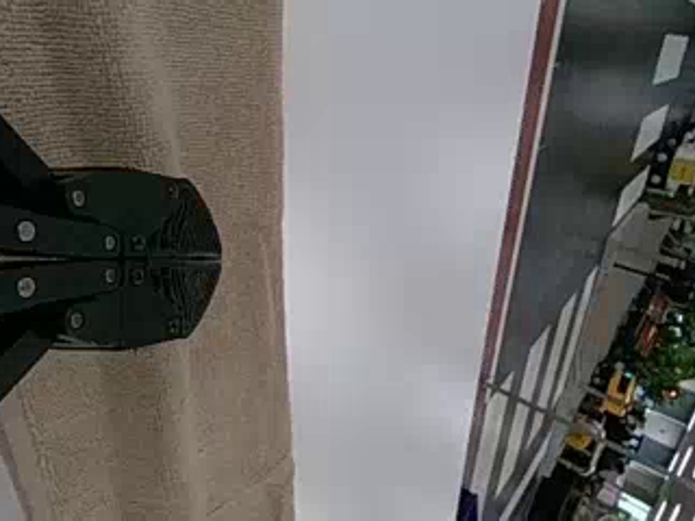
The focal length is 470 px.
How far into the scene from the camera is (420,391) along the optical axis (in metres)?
0.576

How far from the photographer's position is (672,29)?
5249 millimetres

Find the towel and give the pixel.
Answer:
(233, 413)

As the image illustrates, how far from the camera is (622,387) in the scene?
8.631 meters

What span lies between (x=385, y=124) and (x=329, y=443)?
0.298m

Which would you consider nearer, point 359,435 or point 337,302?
point 337,302

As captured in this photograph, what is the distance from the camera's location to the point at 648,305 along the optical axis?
10.266 metres

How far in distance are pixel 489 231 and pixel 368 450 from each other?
11.80 inches

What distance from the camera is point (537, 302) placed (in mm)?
4278

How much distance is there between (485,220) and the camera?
564 millimetres

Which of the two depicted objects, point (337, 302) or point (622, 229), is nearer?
point (337, 302)

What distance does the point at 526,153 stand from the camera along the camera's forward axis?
293.3 centimetres

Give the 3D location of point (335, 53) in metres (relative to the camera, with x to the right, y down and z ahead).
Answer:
(-0.007, -0.134, 0.302)

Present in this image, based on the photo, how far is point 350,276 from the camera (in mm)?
392

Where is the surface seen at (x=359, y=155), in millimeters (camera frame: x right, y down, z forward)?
(9, -78, 350)

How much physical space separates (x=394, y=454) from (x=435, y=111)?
40.7 centimetres

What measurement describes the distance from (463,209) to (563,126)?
10.858ft

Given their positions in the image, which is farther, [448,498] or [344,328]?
[448,498]
